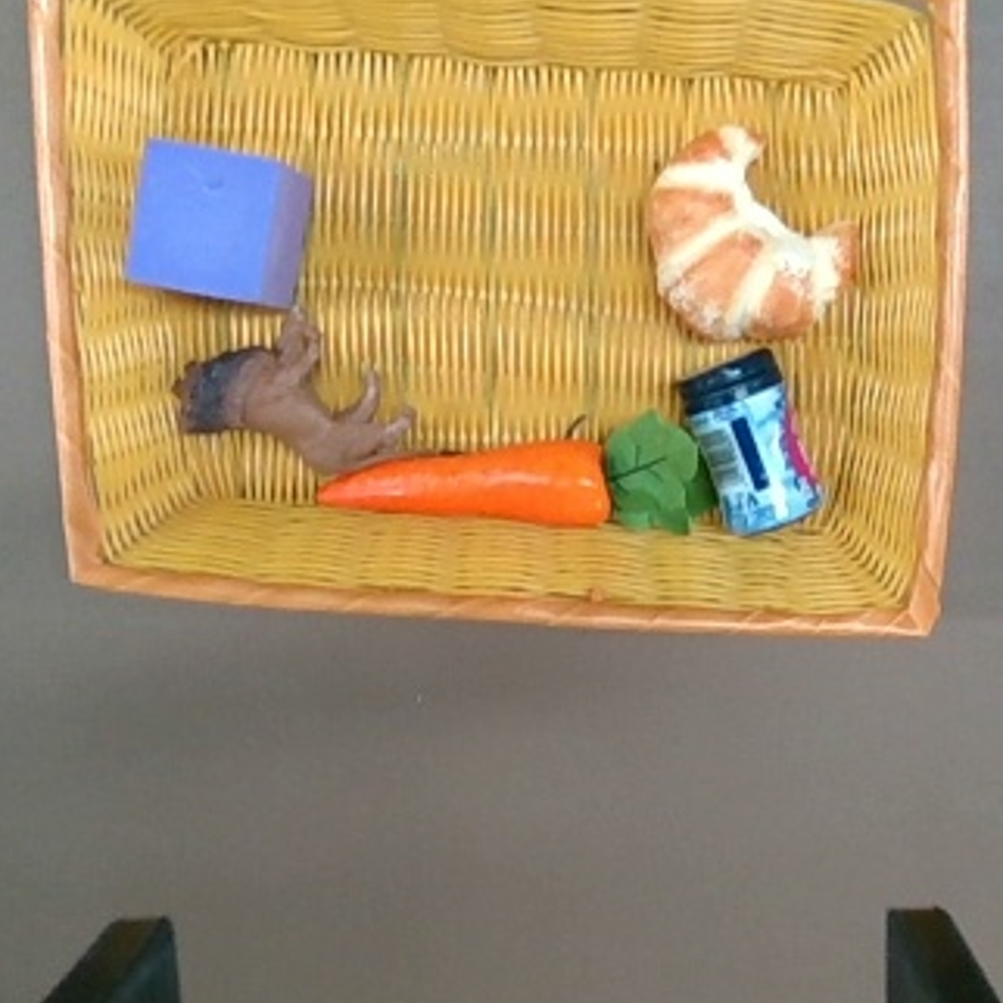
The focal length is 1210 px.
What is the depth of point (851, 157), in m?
0.56
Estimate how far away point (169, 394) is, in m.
0.58
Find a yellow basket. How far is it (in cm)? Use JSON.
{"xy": [85, 269], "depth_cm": 52.7}
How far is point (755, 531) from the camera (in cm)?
55.8
